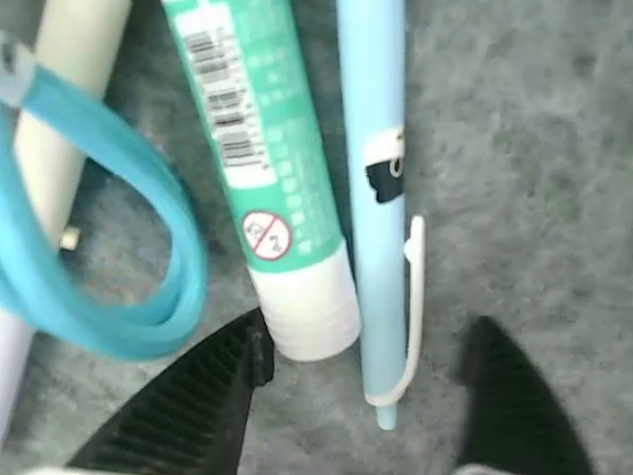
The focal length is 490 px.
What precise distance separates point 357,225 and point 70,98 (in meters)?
0.060

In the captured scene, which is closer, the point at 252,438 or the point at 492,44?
the point at 492,44

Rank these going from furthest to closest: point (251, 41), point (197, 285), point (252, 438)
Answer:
point (252, 438)
point (197, 285)
point (251, 41)

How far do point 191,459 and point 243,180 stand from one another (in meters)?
0.049

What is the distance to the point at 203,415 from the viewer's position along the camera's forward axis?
3.66 inches

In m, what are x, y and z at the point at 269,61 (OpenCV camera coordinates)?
(-0.008, -0.030, 0.084)

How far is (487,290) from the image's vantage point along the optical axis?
0.392 feet

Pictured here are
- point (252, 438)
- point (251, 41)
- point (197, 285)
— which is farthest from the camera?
point (252, 438)

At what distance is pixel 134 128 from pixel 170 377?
52 mm

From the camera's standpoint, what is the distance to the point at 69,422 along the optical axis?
0.138 meters

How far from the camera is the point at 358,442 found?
0.457 ft

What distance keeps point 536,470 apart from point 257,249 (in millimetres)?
62

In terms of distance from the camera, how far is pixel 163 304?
0.104m

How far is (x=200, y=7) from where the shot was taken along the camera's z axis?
0.079 metres

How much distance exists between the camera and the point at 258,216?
0.314 feet

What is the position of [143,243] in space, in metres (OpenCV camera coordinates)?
(-0.040, 0.001, 0.115)

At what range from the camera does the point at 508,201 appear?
111 millimetres

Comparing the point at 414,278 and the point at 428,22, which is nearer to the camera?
the point at 428,22

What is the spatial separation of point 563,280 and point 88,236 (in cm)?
11.2

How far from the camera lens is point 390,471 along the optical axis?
0.143 meters

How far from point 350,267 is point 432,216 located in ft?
0.072

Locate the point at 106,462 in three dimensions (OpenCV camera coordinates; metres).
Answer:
(-0.034, 0.037, 0.080)

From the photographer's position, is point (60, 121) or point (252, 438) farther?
point (252, 438)
